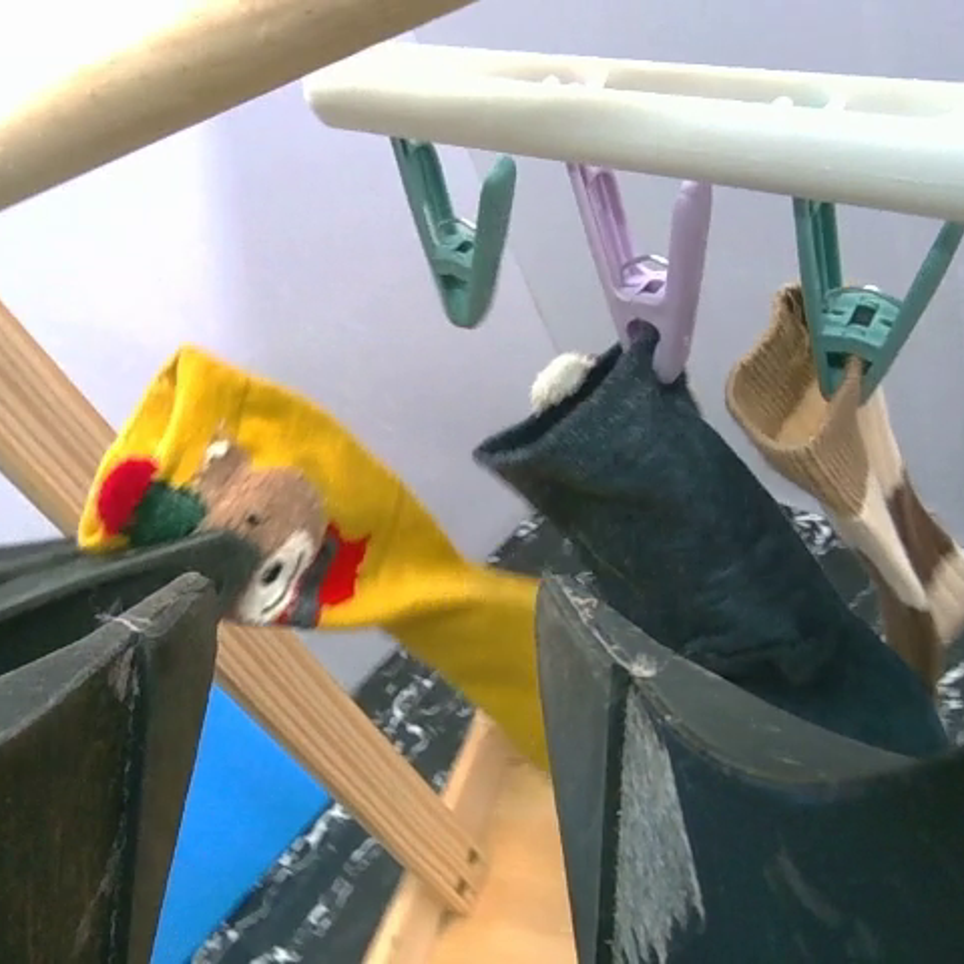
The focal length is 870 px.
If you cut the photo vertically between the beige sock near (820,436) and the teal clip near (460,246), would the teal clip be on the left-hand piece?
yes
Which direction, right or left as seen by the camera, moves the teal clip horizontally farther from the beige sock near (820,436)?
left
